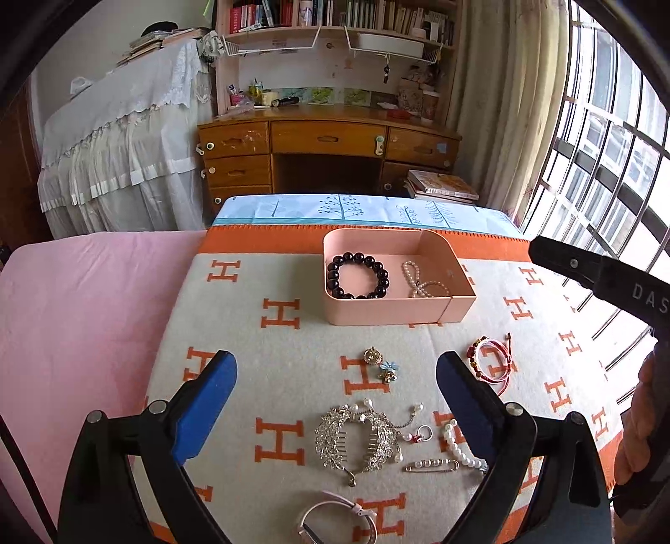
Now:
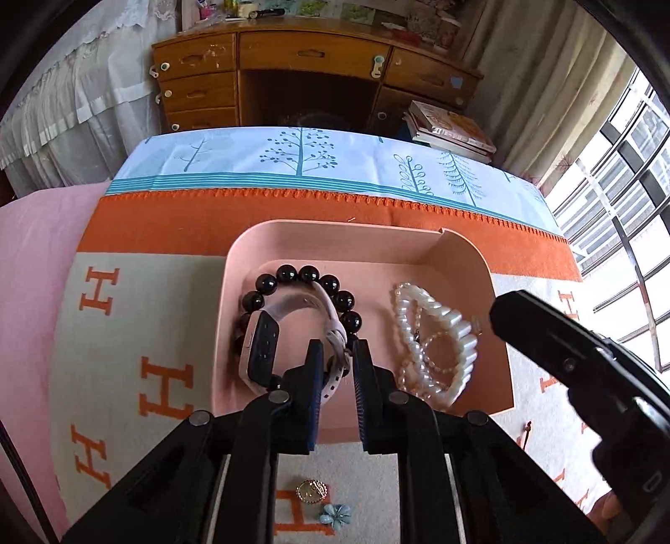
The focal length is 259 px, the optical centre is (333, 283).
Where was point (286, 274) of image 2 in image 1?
[348, 256]
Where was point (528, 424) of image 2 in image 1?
[508, 334]
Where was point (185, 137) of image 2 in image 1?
[264, 198]
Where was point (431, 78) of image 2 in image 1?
[421, 149]
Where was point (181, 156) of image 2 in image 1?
[266, 208]
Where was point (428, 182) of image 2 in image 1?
[418, 218]
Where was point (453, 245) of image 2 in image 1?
[429, 237]
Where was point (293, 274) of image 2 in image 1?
[351, 256]
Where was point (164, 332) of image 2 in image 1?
[279, 286]
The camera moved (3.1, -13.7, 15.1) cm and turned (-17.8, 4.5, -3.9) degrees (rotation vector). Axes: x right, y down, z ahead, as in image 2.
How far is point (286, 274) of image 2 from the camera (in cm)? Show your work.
In image 1: (348, 256)
Lens distortion: small
With the camera's turn undone = (348, 256) rotated by (17.8, -4.5, 3.9) degrees = (333, 170)
Disparity in y = 170 − 274 = -104 px
Pixels from centre = 170 − 283 = -113 px
Depth = (focal length × move down − pixels from centre × move ahead) ÷ disparity = (259 × (-13.7) − (-113) × 15.1) ÷ (-104) = (-3548.3 − (-1706.3)) ÷ (-104) = -1842 ÷ (-104) = 17.7 cm
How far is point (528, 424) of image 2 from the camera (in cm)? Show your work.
In image 1: (508, 334)
Lens distortion: too large to triangulate
Depth ≈ 16.0 cm
